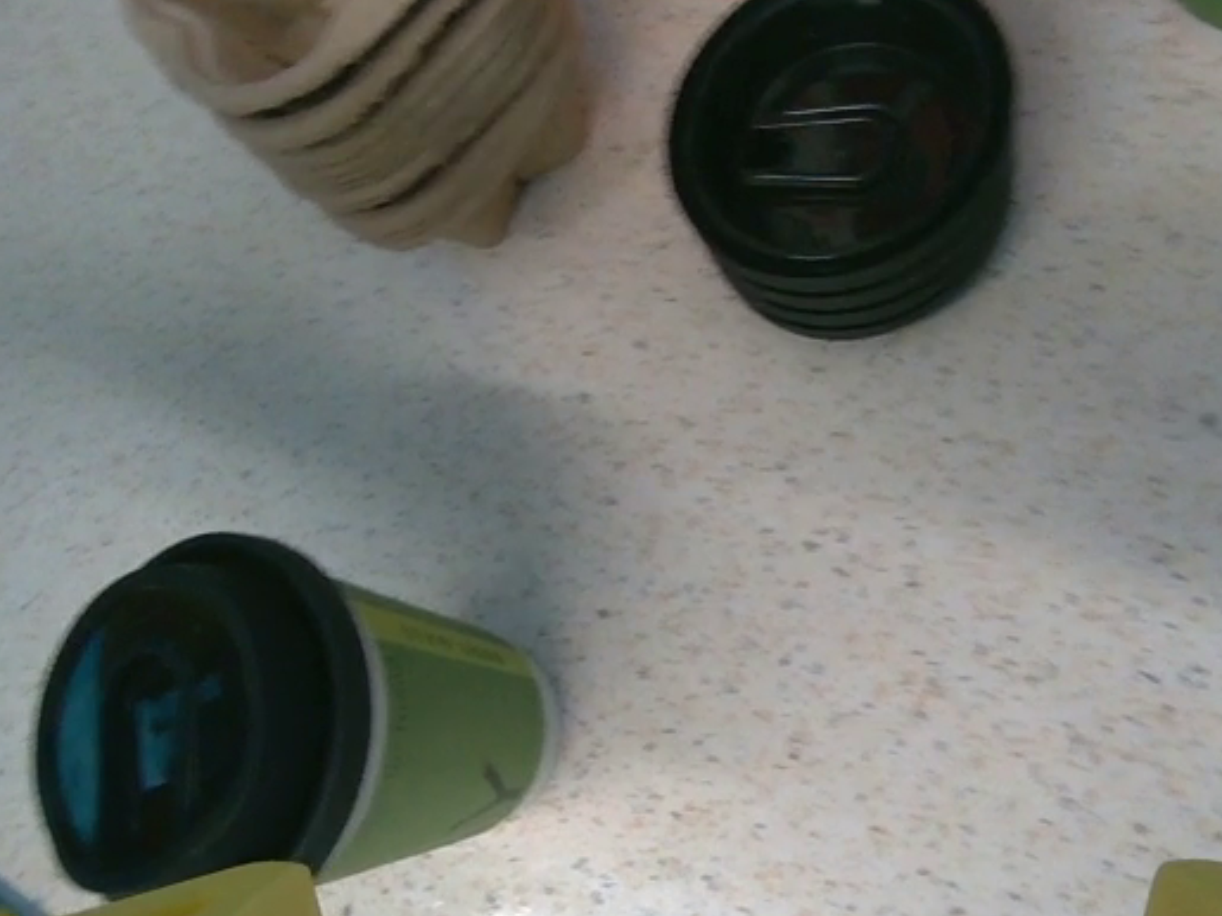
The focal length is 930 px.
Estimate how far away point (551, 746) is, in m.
0.289
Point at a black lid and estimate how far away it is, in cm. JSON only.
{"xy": [202, 720], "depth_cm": 18.9}
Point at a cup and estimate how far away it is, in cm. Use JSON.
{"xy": [250, 708], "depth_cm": 18.5}
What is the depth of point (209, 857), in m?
0.182
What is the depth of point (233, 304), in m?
0.392
